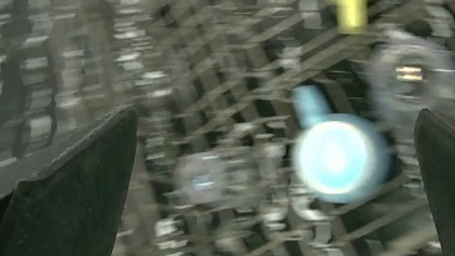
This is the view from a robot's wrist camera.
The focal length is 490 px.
(1) How far left or right should I steer the arm to line up with the blue mug? No need to be exact. Tell me briefly.
Solution: Maybe 5 centimeters right.
(2) Along the approach direction, how far must the gripper still advance to reach the blue mug? No need to be exact. Tell me briefly.
Solution: 11 centimeters.
